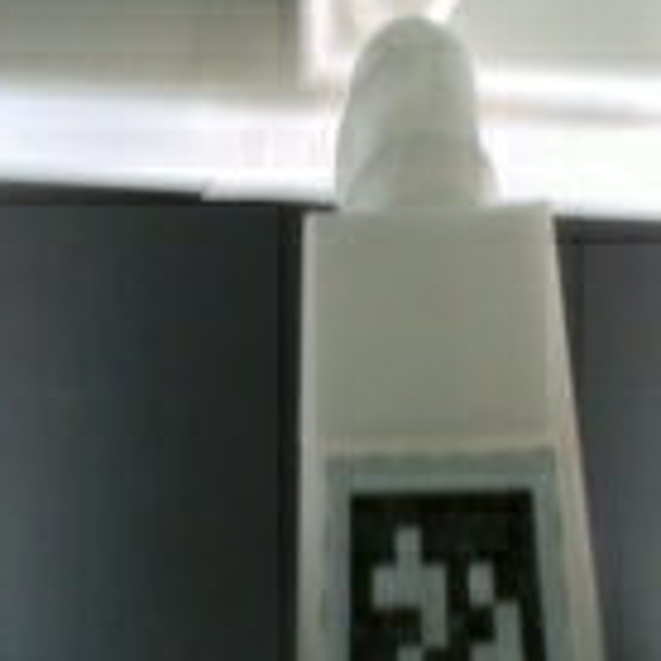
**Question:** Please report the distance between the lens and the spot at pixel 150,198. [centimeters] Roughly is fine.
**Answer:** Approximately 28 cm.

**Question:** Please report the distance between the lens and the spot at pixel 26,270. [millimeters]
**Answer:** That's 310 mm.

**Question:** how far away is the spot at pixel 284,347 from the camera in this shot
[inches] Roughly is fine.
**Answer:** Close to 12 in.

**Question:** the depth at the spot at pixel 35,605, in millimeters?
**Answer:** Roughly 443 mm from the viewpoint.

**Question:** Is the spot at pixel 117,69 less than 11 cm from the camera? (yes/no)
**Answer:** no

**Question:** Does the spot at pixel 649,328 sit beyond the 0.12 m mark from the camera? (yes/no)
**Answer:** yes

